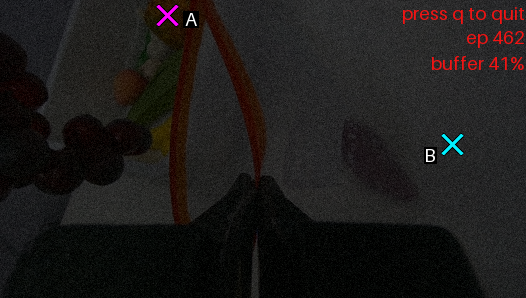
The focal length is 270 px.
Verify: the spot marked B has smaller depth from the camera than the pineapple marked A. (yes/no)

yes

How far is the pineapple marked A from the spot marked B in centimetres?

about 44.9cm

